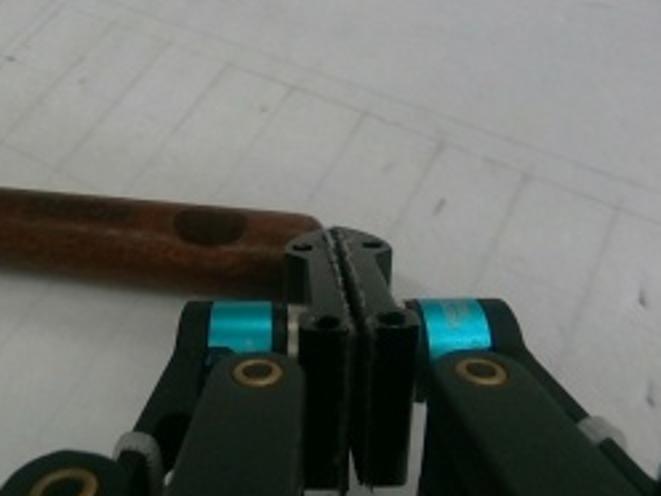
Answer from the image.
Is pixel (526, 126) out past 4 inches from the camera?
Yes
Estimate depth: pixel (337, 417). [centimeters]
Roughly 7.2 centimeters
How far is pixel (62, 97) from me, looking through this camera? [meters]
Roughly 0.146 meters
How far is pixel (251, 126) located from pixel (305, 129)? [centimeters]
Roughly 1.3 centimeters
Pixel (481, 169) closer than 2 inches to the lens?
No
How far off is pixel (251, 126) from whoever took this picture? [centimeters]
Roughly 14.0 centimeters
